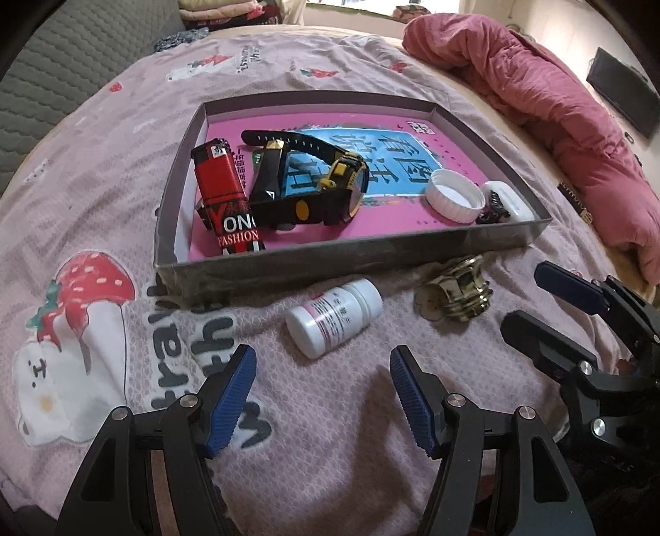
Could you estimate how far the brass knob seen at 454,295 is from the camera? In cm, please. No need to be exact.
14 centimetres

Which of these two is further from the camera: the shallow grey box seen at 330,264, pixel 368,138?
pixel 368,138

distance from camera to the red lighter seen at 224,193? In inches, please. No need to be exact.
5 inches

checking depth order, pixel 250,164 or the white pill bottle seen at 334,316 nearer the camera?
the white pill bottle seen at 334,316

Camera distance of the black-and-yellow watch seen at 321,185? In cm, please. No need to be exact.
14 centimetres

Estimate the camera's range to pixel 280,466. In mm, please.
93 millimetres

